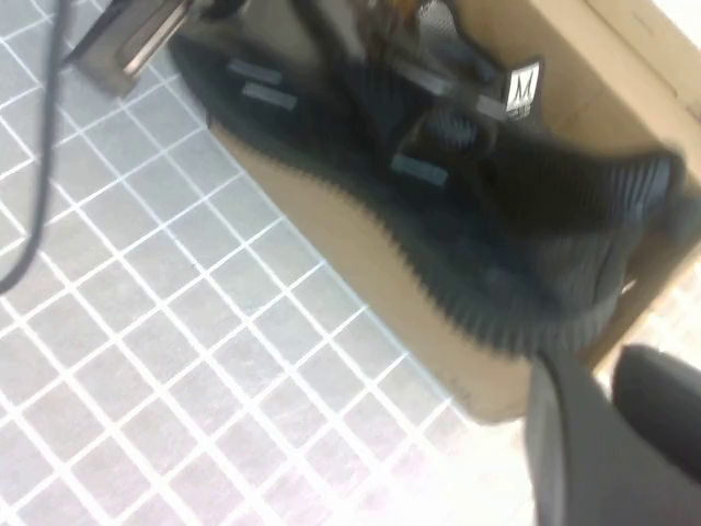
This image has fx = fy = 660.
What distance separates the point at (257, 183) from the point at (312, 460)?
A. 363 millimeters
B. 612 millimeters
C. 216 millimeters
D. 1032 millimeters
C
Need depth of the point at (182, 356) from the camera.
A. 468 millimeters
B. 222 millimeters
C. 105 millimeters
A
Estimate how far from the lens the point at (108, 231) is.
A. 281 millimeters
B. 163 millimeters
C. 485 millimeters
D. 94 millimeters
C
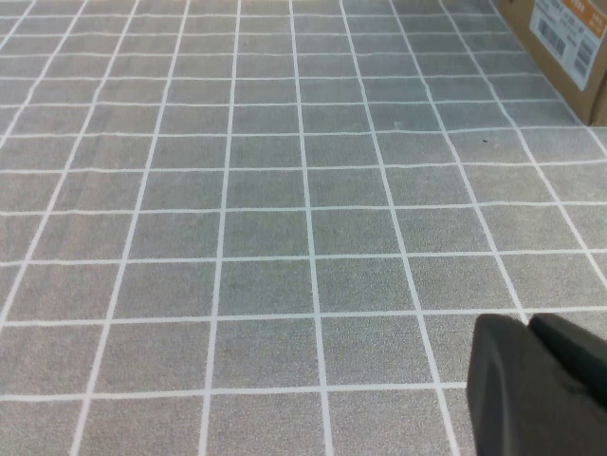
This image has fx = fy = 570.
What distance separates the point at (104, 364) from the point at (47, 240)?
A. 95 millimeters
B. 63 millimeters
A
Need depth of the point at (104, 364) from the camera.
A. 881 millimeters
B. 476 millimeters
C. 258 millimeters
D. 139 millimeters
C
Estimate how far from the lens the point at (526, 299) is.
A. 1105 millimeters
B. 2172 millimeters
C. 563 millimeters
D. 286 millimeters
D
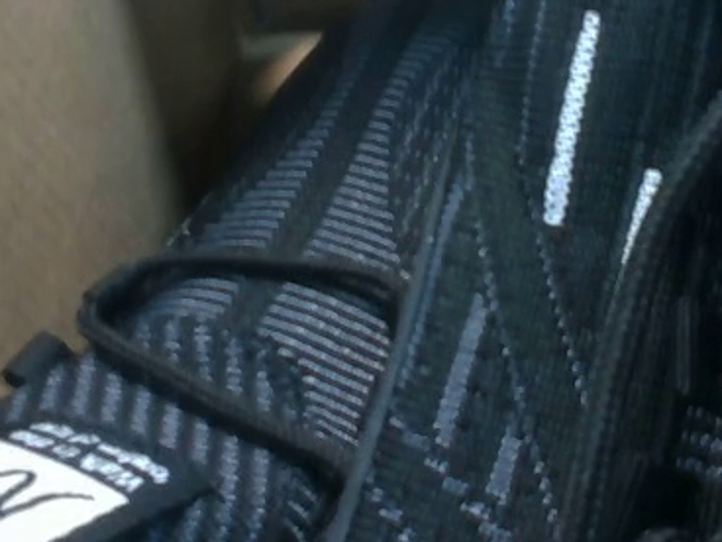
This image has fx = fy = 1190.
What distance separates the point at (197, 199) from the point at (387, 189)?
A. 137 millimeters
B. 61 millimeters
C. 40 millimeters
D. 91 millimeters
D
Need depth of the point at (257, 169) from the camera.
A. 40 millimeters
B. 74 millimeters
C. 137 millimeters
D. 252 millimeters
D
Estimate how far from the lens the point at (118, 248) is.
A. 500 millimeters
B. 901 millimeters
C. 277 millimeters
C
